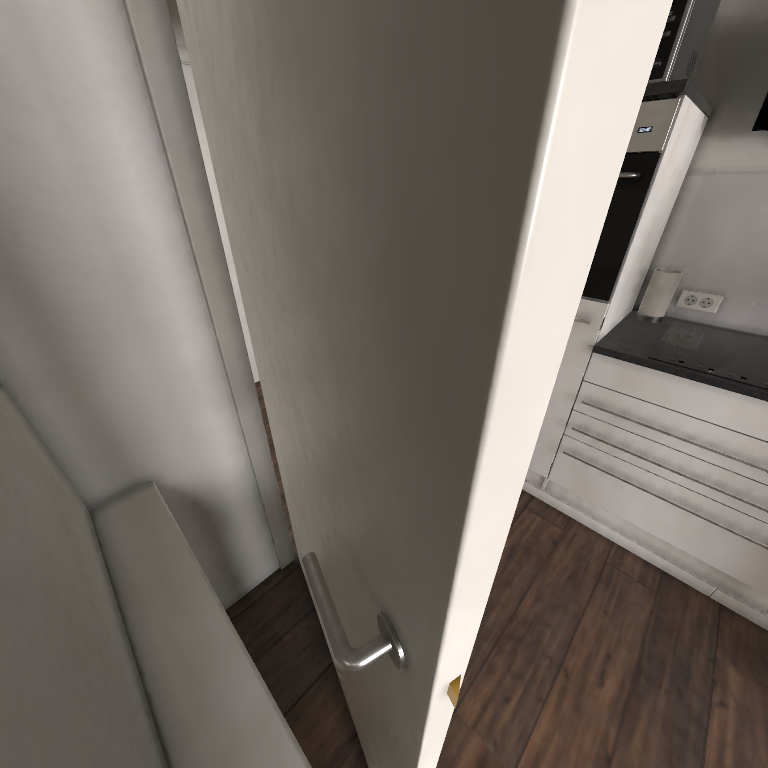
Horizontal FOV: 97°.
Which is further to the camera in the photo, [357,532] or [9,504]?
[9,504]

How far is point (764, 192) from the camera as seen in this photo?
124.9 centimetres

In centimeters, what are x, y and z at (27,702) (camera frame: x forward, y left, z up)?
(25.8, 27.4, -24.5)

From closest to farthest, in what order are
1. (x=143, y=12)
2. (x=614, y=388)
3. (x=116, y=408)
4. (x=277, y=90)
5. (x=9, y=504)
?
(x=277, y=90)
(x=9, y=504)
(x=143, y=12)
(x=116, y=408)
(x=614, y=388)

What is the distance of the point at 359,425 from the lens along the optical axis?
0.27m

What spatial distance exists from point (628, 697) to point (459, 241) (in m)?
1.66

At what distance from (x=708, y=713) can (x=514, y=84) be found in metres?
1.80

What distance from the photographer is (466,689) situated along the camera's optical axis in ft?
3.67

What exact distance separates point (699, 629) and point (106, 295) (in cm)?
218.3

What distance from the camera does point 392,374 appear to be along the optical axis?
0.642ft

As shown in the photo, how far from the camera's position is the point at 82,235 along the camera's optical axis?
65.4 cm

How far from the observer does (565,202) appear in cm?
9.8

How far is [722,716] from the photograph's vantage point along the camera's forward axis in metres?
1.06

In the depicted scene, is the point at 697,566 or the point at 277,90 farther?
the point at 697,566

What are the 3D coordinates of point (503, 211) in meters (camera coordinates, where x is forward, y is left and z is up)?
(0.101, -0.036, 0.052)

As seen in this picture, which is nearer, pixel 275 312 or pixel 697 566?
pixel 275 312

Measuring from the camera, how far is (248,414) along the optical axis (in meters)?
1.05

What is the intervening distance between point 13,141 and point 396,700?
40.06 inches

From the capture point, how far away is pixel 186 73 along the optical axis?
181.5 cm

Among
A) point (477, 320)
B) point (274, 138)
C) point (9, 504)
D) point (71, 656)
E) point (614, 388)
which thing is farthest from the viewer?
point (614, 388)

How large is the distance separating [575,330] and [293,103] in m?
1.40

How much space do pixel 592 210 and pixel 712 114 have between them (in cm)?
192.1

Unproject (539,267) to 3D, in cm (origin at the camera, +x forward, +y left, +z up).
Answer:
(10.5, -4.9, 3.6)
